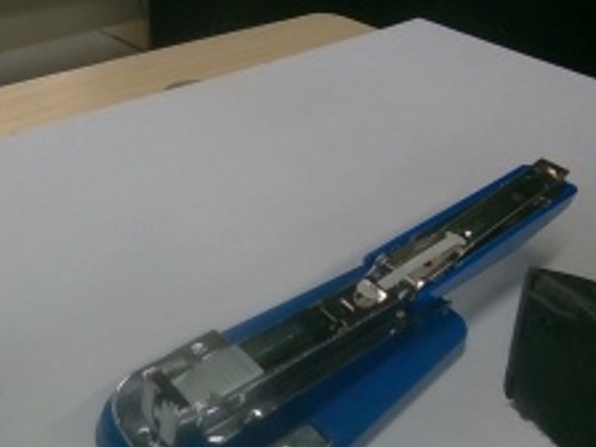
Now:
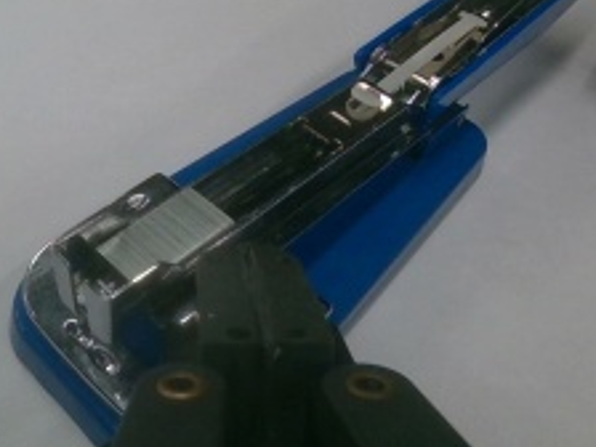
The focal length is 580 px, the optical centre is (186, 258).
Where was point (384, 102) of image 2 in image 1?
[381, 296]
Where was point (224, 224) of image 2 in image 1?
[257, 373]
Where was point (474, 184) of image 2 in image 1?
[458, 360]
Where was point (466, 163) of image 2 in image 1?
[449, 343]
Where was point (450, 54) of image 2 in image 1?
[437, 262]
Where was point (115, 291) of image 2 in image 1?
[180, 410]
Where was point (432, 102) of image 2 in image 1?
[419, 298]
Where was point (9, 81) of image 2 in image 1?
[108, 244]
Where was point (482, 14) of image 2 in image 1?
[464, 234]
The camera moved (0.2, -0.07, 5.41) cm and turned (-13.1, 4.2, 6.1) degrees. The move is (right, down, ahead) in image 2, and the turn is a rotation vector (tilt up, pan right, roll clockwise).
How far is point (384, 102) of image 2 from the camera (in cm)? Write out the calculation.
Match in image 1: (381, 296)
Lens distortion: small
Without the rotation = (381, 296) rotated by (13.1, -4.2, -6.1) degrees = (333, 145)
Disparity in x = 333 − 384 = -51 px
Pixels from centre = 333 − 186 = 147 px
Depth = (focal length × move right − pixels from centre × move ahead) ÷ disparity = (580 × 0.2 − 147 × 5.41) ÷ (-51) = (116 − 795.27) ÷ (-51) = -679.27 ÷ (-51) = 13.3 cm
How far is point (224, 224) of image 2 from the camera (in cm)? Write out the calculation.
Match in image 1: (257, 373)
Lens distortion: small
Without the rotation = (257, 373) rotated by (13.1, -4.2, -6.1) degrees = (218, 233)
Disparity in y = 233 − 224 = 9 px, too small to triangulate
Depth ≈ 10.6 cm
